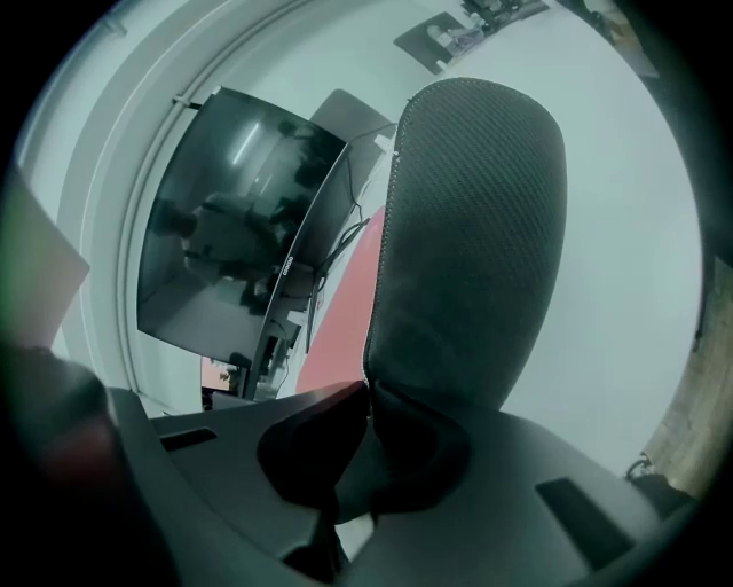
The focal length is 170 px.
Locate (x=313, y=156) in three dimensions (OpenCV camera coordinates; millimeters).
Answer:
(-123, -302, 308)

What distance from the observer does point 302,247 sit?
1.426ft

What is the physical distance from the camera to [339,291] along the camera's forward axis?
0.336m

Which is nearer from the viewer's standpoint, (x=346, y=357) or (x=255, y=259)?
(x=346, y=357)

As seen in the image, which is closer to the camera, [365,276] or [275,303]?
[365,276]

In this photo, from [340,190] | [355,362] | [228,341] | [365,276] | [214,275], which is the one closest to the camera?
[355,362]

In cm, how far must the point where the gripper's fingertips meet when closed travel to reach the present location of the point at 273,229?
35.8

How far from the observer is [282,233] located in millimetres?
342

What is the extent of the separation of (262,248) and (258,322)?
7.06 inches

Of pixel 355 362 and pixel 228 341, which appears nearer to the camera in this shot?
pixel 355 362

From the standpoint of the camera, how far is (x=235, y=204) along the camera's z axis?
28.2 cm

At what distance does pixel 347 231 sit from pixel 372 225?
155 mm

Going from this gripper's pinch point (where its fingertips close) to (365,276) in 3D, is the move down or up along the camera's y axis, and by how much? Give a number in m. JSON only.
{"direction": "up", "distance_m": 0.081}

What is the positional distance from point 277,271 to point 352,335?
0.253m

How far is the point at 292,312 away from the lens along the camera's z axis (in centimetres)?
52.4

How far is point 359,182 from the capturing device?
1.538ft

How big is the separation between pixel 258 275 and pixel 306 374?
0.794 feet

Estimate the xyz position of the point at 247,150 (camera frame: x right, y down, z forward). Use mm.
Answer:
(-251, -299, 251)

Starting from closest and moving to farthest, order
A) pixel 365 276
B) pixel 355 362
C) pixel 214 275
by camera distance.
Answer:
pixel 355 362 → pixel 365 276 → pixel 214 275

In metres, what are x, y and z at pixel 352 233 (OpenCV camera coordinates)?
(-0.039, -0.139, 0.373)

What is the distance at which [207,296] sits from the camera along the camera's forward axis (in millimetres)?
312

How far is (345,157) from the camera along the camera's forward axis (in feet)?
1.100

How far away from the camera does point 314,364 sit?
321 millimetres

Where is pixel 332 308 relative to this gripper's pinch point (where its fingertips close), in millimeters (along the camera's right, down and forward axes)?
(-65, -27, 228)

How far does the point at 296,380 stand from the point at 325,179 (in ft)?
1.627

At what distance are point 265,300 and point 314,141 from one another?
0.378m
